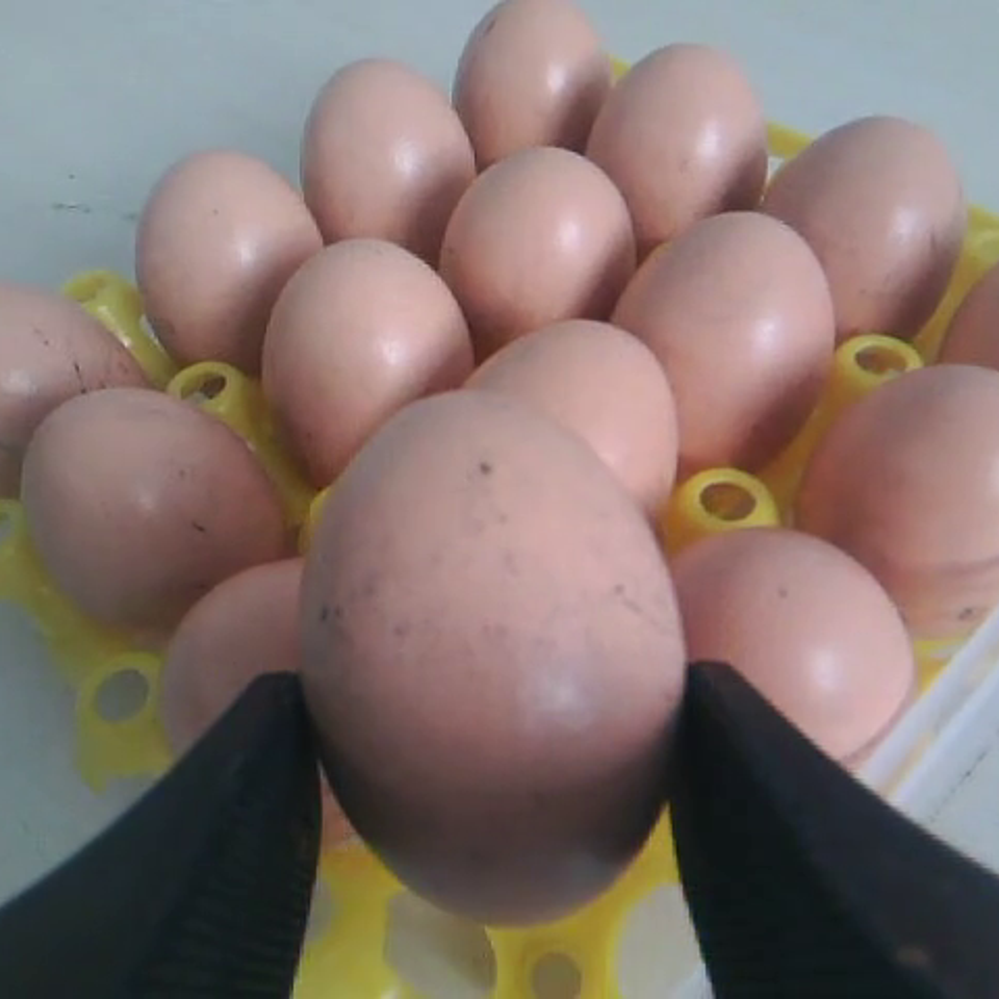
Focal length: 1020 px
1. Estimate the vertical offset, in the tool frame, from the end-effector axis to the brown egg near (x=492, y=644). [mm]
24 mm up.
